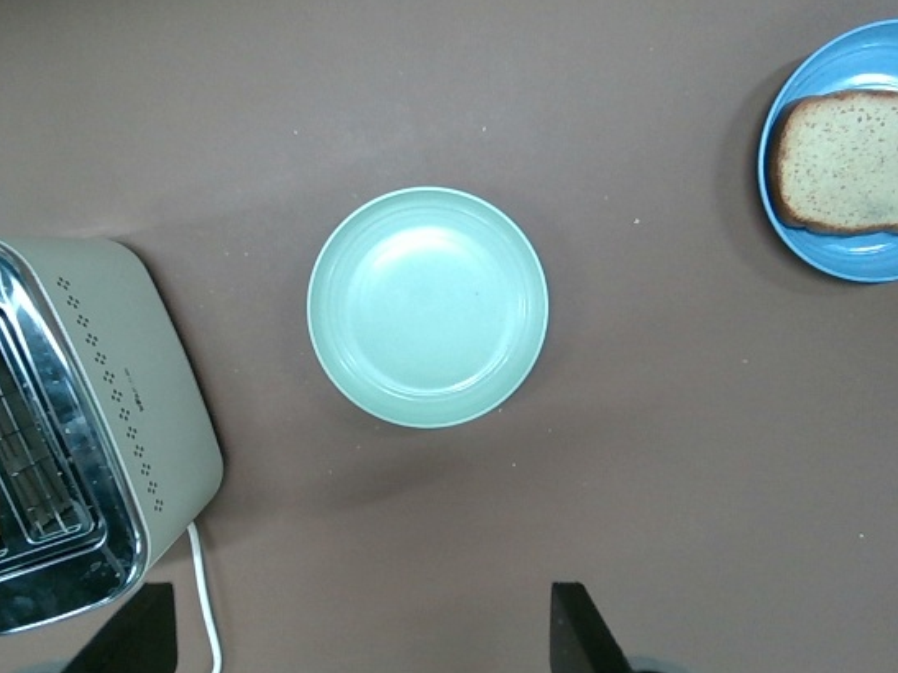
### From the camera's perspective, if the gripper moves sideways to knock the toaster aside, is the gripper side closest to the toaster its right or left?
left

### If the hand sits mid-frame, which side of it, left or right, has more room to spare because of the toaster?
right

